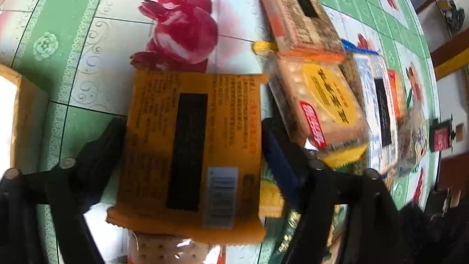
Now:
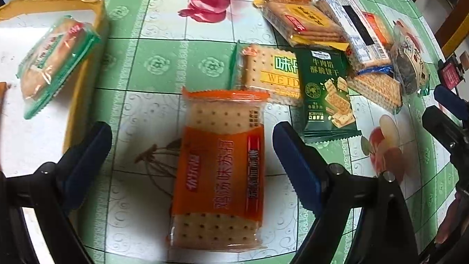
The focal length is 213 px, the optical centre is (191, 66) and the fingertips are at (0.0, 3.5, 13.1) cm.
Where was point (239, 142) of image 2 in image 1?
out of view
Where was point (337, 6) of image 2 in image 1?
[368, 80]
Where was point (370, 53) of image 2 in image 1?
[382, 160]
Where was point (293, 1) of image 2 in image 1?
[314, 61]
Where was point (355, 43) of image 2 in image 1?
[372, 149]
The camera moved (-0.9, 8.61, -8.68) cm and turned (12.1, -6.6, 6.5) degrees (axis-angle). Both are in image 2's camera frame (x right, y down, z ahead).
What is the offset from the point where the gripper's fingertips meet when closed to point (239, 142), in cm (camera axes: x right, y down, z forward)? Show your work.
In image 1: out of view, so can't triangulate
Estimated depth ≈ 13.2 cm
Right of the camera ≈ 3.2 cm
Down from the camera ≈ 5.0 cm
From the fingertips = (right, down, depth) - fingertips = (3.2, 5.0, 13.2) - (0.0, 3.5, 13.1) = (3.2, 1.5, 0.1) cm
If I closed now, would that point be between the fingertips? maybe
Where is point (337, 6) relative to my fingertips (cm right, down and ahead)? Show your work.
In image 1: (368, 80)
Lens distortion: too large to triangulate
Estimated depth ≈ 19.1 cm
Right of the camera ≈ 16.4 cm
Down from the camera ≈ -6.8 cm
From the fingertips = (right, down, depth) - fingertips = (16.4, -6.8, 19.1) - (0.0, 3.5, 13.1) = (16.4, -10.3, 6.0) cm
If I closed now, would that point be between the fingertips? no
